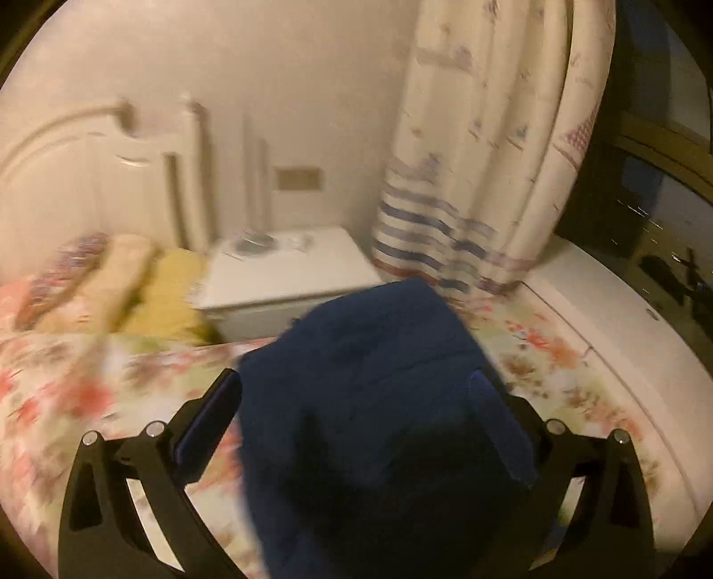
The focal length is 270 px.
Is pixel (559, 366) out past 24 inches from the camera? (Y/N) N
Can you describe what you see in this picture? A dark navy cloth item is in front of two black gripper fingers over a floral-patterned bed, with a white headboard, a white nightstand and a patterned curtain by a window behind it.
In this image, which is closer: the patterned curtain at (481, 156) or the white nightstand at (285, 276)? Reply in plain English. Looks like the patterned curtain.
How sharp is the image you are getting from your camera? Somewhat blurry and soft.
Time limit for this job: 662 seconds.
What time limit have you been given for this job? The time limit is 662 seconds.
